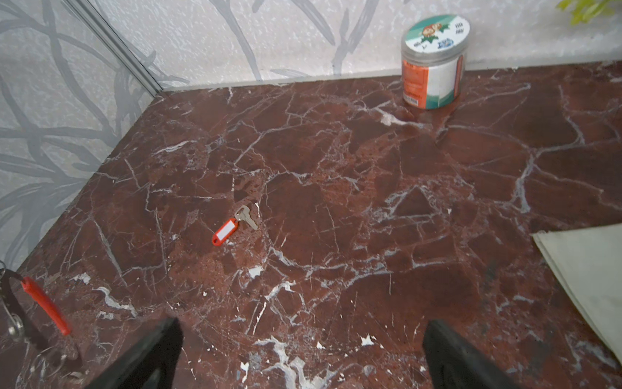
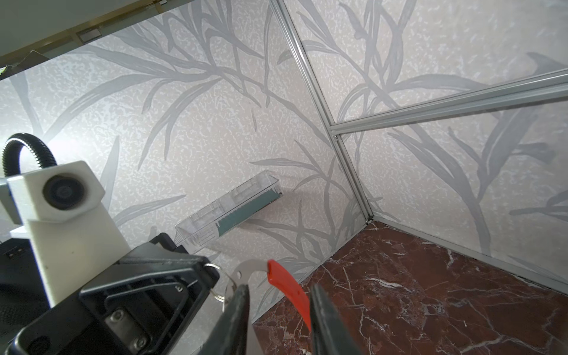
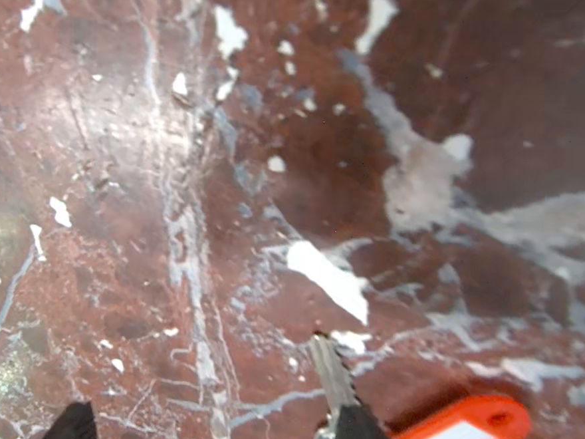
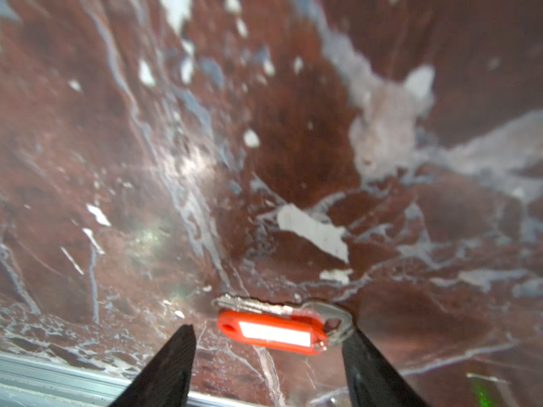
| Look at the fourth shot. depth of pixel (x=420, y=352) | 9.6 cm. |
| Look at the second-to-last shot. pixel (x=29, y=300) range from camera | 13.6 cm. |
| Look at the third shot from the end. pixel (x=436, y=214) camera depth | 58.9 cm. |
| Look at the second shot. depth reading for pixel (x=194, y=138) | 65.2 cm. |
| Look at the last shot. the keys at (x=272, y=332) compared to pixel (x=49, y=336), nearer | The keys at (x=272, y=332). |
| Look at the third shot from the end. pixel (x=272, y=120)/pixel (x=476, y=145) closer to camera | Pixel (x=476, y=145). |
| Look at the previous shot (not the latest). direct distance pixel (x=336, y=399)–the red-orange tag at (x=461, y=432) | 3.2 cm. |
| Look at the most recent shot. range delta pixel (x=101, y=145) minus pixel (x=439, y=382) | -4.3 cm. |
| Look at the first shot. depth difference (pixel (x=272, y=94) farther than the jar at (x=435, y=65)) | 20.2 cm. |
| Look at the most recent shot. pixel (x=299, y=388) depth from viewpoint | 13.2 cm. |
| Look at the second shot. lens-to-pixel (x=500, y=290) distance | 43.1 cm. |
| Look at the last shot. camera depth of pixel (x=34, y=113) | 6.1 cm. |
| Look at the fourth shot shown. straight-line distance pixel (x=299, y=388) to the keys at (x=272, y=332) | 6.3 cm. |
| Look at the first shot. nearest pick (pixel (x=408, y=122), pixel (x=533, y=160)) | Pixel (x=533, y=160). |
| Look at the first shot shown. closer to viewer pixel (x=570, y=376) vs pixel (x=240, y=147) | Pixel (x=570, y=376). |
